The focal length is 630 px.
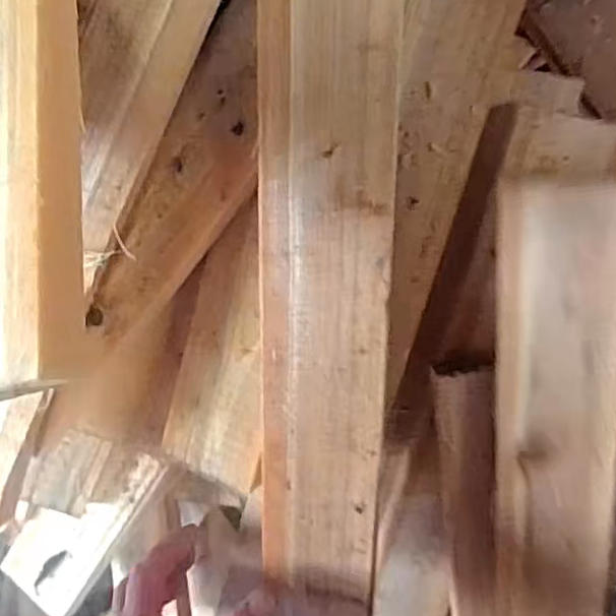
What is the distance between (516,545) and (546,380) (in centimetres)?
11.5

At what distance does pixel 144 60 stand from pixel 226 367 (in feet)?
0.54

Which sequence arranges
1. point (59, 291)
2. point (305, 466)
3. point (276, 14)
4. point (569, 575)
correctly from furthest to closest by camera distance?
point (569, 575) > point (305, 466) > point (276, 14) > point (59, 291)

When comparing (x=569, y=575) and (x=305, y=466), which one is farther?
(x=569, y=575)

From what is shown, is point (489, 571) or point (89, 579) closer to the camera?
point (489, 571)

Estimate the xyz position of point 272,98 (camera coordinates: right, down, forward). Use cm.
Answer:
(-1.5, -9.2, 27.0)

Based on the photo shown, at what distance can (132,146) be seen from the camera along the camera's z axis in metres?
0.26

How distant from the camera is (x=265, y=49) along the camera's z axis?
263 millimetres

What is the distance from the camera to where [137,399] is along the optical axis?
38.0 cm

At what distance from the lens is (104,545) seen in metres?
0.44

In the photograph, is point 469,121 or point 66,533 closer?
point 469,121

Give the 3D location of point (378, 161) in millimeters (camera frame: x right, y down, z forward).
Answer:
(31, -64, 269)

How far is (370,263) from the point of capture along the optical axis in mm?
286

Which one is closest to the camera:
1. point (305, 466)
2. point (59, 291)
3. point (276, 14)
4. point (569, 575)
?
point (59, 291)

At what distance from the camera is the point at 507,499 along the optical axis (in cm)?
36.9

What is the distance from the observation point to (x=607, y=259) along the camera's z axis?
0.29 metres

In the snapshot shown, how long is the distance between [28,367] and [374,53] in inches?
6.99

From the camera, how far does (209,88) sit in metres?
0.30

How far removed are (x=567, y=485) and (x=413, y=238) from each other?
0.536ft

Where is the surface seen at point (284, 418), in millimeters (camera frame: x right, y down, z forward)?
(-12, 54, 322)

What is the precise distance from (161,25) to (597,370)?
260 millimetres

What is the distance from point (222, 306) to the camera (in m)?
0.34

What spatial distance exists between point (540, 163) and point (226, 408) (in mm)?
213
